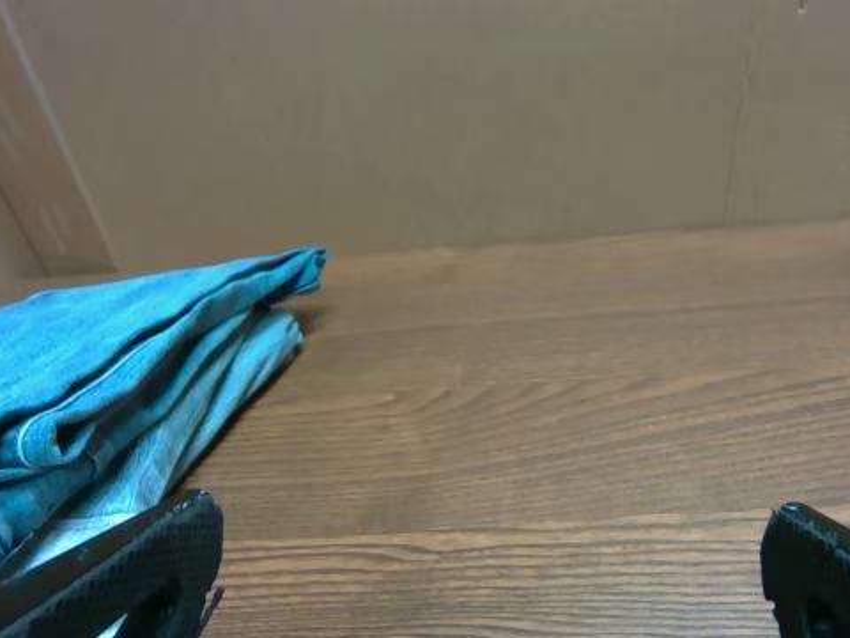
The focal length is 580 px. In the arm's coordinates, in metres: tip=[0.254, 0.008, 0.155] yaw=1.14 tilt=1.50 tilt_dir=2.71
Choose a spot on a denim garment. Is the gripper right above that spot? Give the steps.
Denim garment: pixel (89, 383)
Where the gripper would land: below the image
Offset right in the image ≈ -0.207 m
Offset up in the image ≈ 0.163 m
Image right, in the arm's axes = (cos(yaw), sin(yaw)) = (cos(1.14), sin(1.14)) = (0.418, 0.909)
Image up, in the arm's axes = (-sin(yaw), cos(yaw)) = (-0.909, 0.418)
Move = offset right * image right + offset up * image up = -0.207 * (0.418, 0.909) + 0.163 * (-0.909, 0.418) = (-0.235, -0.120) m
New position = tip + move = (0.254, 0.008) + (-0.235, -0.120) = (0.019, -0.112) m
Length of the move = sqrt((-0.235)^2 + (-0.120)^2) = 0.264 m
Lined up (within 0.02 m)? 0.264 >= 0.02, so no
